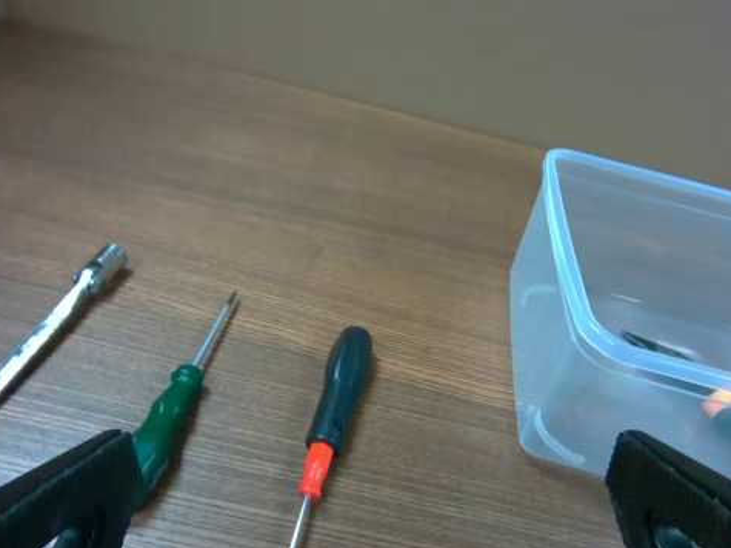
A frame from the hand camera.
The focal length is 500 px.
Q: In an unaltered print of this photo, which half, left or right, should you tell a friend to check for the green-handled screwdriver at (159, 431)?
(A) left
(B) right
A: A
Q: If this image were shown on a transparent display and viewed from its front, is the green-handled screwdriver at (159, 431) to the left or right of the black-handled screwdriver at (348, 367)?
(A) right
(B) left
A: B
